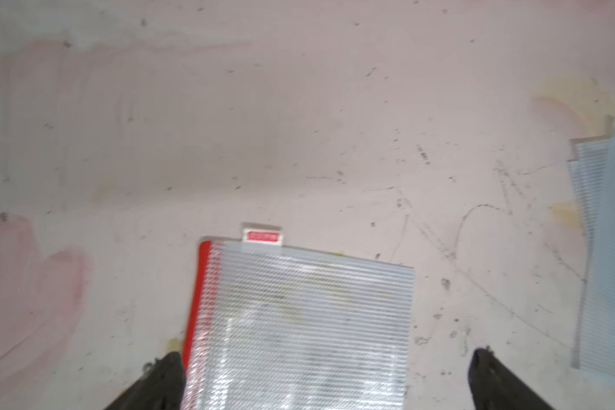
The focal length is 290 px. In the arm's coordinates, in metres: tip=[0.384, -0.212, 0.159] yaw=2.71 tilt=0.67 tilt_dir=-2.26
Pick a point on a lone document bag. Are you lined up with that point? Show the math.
Lone document bag: pixel (299, 332)
Going straight down, the gripper lands at: (292, 305)
Offset right in the picture ≈ 0.006 m
Offset up in the picture ≈ -0.020 m
Picture right, in the arm's axes = (cos(yaw), sin(yaw)) = (cos(2.71), sin(2.71)) = (-0.908, 0.418)
Picture up, in the arm's axes = (-sin(yaw), cos(yaw)) = (-0.418, -0.908)
Move = offset right * picture right + offset up * picture up = 0.006 * (-0.908, 0.418) + (-0.020) * (-0.418, -0.908) = (0.003, 0.021) m
Target = tip + move = (0.384, -0.212) + (0.003, 0.021) = (0.387, -0.191) m
Length of the move = sqrt(0.003^2 + 0.021^2) = 0.021 m
Lined up (within 0.02 m)? 0.021 >= 0.02, so no
